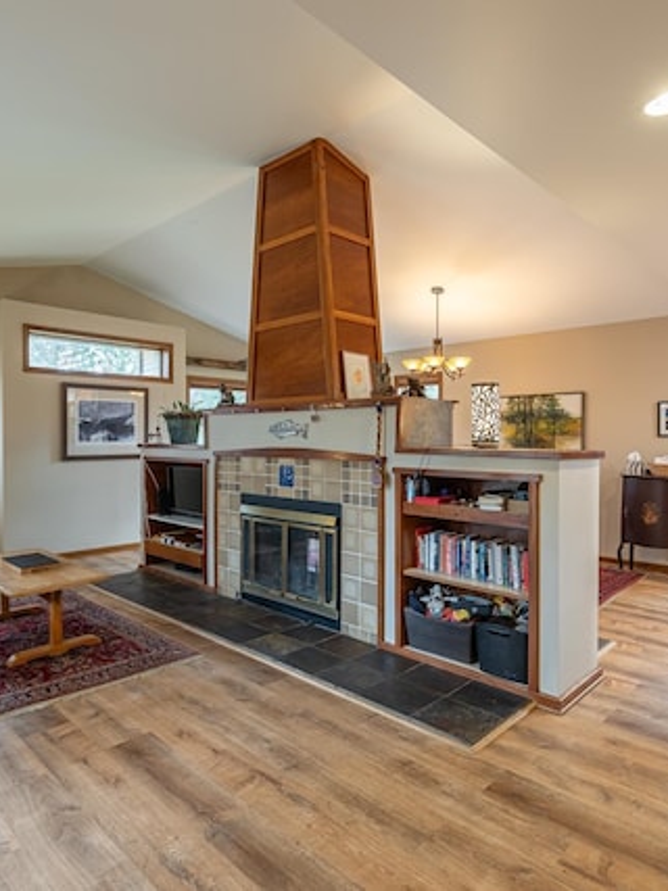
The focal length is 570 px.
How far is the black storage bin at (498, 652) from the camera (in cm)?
303.5
